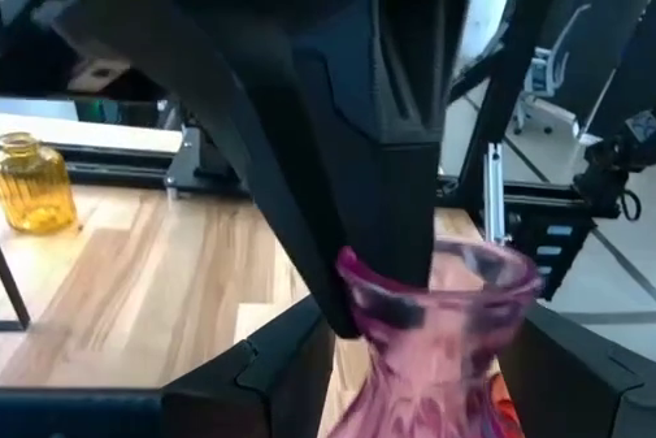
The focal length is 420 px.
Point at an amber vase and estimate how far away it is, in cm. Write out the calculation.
Location: (29, 173)
Endpoints: (16, 133), (45, 233)
Apparent size = √((45 − 16)² + (233 − 133)²) = 104 px
Physical size ≈ 10.4 cm
Depth = focal length × physical size / apparent size = 420 × 10.4 / 104 = 42.0 cm
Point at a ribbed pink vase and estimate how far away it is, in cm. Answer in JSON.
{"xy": [421, 417], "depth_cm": 7.8}
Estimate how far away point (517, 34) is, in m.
0.516
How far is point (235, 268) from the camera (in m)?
0.459
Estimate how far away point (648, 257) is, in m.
2.468
